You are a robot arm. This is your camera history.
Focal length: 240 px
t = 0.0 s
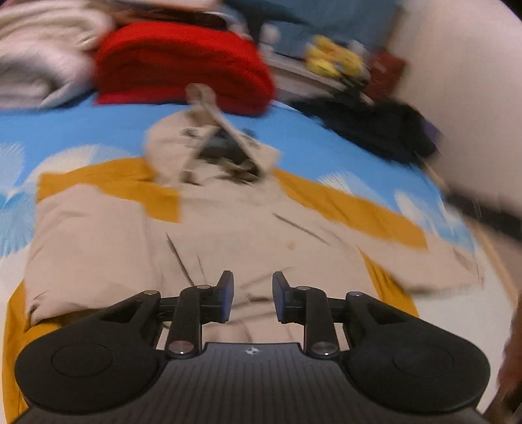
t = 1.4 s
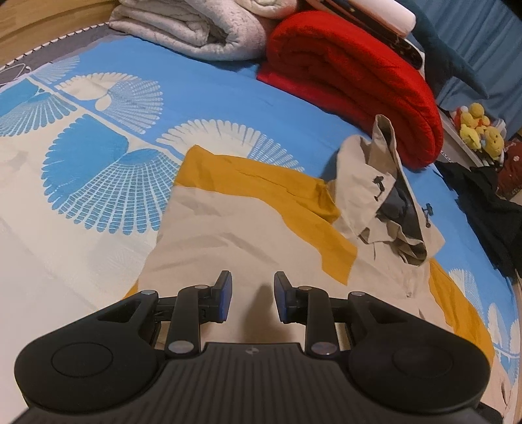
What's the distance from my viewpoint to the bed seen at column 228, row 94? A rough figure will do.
The z-distance from the camera to the bed seen at column 228, row 94 is 478 millimetres.
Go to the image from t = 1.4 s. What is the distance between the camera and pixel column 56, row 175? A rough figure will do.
The estimated depth of pixel column 56, row 175 from the camera is 241 millimetres.
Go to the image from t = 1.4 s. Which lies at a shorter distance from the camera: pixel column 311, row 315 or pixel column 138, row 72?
Comparing pixel column 311, row 315 with pixel column 138, row 72, the nearer to the camera is pixel column 311, row 315.
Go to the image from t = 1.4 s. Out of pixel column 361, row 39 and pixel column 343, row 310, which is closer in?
Of pixel column 361, row 39 and pixel column 343, row 310, the lower depth value goes to pixel column 343, row 310.
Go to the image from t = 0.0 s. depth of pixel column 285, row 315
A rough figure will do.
Pixel column 285, row 315 has a depth from the camera of 102 millimetres.
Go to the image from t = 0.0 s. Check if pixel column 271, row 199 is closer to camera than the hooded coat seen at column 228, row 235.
no
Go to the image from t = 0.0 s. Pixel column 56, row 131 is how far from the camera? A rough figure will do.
The camera sees pixel column 56, row 131 at a depth of 426 millimetres.
